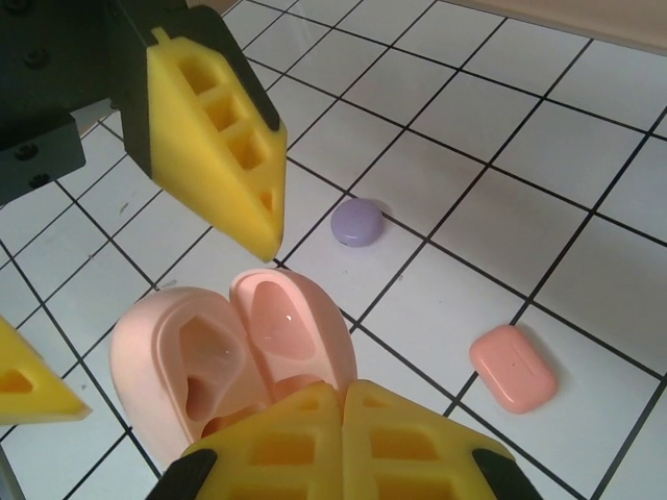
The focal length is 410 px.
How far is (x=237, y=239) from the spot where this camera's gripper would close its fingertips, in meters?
0.062

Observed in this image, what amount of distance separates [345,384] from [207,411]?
0.093 feet

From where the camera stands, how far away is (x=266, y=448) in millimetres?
71

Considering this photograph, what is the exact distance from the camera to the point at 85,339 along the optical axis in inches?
16.50

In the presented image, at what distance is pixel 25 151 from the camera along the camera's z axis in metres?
0.124

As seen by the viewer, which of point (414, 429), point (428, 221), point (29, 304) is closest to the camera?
point (414, 429)

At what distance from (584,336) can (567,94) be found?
25.3cm

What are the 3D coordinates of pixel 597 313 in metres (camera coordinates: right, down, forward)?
(0.202, 0.045, 0.311)

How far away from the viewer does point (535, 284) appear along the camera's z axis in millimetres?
333

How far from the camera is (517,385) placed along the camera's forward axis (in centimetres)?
28.4

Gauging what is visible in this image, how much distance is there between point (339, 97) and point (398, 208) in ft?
0.596

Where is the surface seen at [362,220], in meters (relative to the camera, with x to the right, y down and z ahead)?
(0.027, -0.032, 0.383)

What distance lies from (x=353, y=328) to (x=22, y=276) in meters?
0.411

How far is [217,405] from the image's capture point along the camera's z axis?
8.3 cm

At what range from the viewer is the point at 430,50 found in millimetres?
492

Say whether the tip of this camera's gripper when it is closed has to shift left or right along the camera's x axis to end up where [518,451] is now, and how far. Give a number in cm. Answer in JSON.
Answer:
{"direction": "right", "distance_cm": 12.7}

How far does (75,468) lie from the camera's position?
0.357 m

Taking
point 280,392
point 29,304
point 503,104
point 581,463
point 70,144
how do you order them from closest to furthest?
point 280,392
point 70,144
point 581,463
point 503,104
point 29,304

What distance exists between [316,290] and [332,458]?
34mm

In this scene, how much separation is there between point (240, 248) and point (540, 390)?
29.5 cm

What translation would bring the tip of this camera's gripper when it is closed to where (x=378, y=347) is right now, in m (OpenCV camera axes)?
(0.036, 0.043, 0.248)

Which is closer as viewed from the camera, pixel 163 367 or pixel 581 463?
pixel 163 367

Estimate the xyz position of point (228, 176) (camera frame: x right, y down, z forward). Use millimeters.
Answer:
(-29, -21, 113)

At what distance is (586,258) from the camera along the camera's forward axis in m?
0.332

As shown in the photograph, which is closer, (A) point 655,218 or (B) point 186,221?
(A) point 655,218

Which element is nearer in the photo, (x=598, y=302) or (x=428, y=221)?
(x=598, y=302)

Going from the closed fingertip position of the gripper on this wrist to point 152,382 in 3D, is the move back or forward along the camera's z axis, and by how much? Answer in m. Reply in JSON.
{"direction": "back", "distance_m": 0.018}
